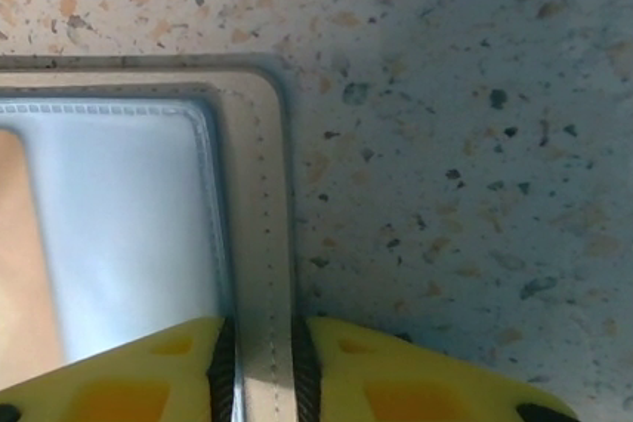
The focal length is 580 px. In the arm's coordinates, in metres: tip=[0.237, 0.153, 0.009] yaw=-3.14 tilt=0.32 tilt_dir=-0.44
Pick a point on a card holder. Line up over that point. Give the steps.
Card holder: at (136, 213)
Going straight down, the gripper lands at: (266, 338)
Offset right in the image: about -0.020 m
Offset up in the image: about 0.021 m
Image right, in the arm's axes = (cos(yaw), sin(yaw)) = (cos(-3.14), sin(-3.14)) = (-1.000, -0.002)
Image up, in the arm's axes = (-sin(yaw), cos(yaw)) = (0.002, -1.000)
Move = offset right * image right + offset up * image up = -0.020 * (-1.000, -0.002) + 0.021 * (0.002, -1.000) = (0.020, -0.021) m
Goal = tip + move = (0.237, 0.153) + (0.020, -0.021) = (0.257, 0.132) m
Length of the move = sqrt(0.020^2 + (-0.021)^2) = 0.029 m
Lined up before moving (within 0.02 m)? 0.029 >= 0.02, so no
